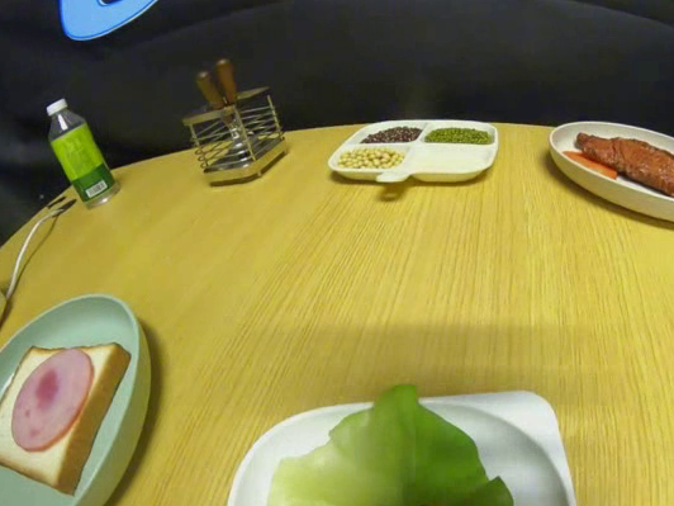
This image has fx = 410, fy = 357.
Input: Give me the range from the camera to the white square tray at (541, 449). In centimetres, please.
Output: approx. 13.1 cm
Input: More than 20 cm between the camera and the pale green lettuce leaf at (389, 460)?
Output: no
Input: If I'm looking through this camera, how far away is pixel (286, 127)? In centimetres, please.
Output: approx. 65.9 cm
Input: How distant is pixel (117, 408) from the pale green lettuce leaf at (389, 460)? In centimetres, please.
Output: approx. 17.2 cm
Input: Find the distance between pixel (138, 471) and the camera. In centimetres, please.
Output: approx. 17.8 cm
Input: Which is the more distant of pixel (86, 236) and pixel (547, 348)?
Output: pixel (86, 236)
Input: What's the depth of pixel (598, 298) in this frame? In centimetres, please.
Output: approx. 21.0 cm
